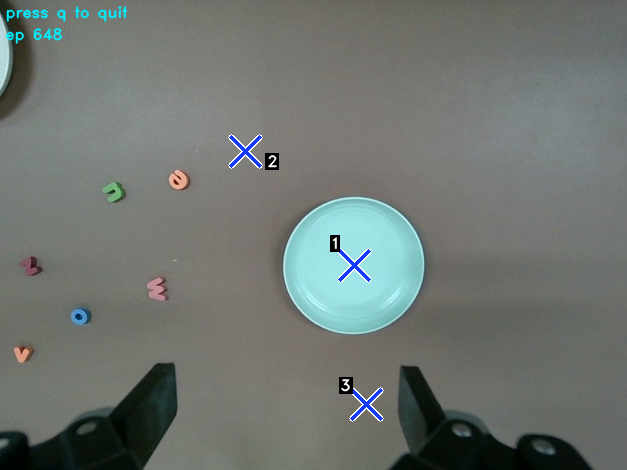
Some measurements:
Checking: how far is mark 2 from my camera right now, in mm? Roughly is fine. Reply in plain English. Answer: Its depth is about 533 millimeters.
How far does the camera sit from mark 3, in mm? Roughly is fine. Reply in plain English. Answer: Depth: 595 millimeters.
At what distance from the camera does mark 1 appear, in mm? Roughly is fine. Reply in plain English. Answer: Approximately 553 millimeters.
